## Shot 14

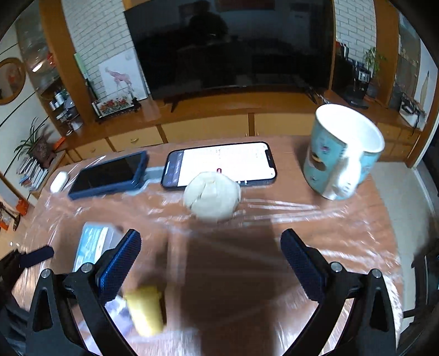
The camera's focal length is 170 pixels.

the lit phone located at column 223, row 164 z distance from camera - 9 inches
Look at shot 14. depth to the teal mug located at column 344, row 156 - 5 inches
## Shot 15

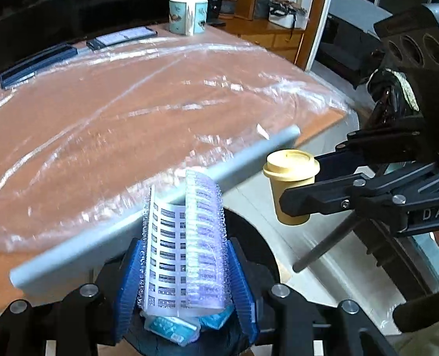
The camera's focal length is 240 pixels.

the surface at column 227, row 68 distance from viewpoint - 14 inches
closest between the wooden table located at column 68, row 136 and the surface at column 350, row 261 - The wooden table located at column 68, row 136
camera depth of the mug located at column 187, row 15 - 16 inches
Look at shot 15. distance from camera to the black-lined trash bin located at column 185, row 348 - 12 inches
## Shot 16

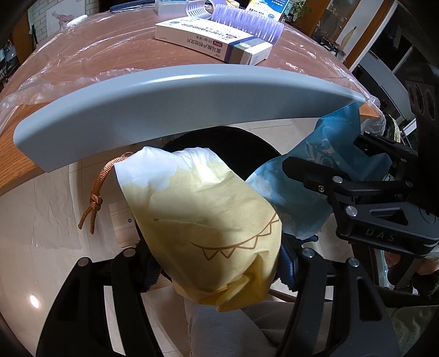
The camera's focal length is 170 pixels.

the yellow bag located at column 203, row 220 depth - 3 inches
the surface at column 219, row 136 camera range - 10 inches
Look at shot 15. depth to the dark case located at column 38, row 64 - 12 inches
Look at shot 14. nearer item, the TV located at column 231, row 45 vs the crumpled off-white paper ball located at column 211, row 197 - The crumpled off-white paper ball
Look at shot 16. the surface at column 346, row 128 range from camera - 4 inches
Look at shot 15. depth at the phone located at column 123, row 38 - 16 inches
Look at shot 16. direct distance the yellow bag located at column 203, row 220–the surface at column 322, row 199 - 4 inches
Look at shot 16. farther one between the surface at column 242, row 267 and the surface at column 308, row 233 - The surface at column 308, row 233
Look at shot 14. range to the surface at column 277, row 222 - 7 inches
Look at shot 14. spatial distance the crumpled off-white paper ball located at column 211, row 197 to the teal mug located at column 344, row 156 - 5 inches
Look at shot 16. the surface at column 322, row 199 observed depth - 5 inches
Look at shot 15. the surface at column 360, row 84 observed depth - 104 inches
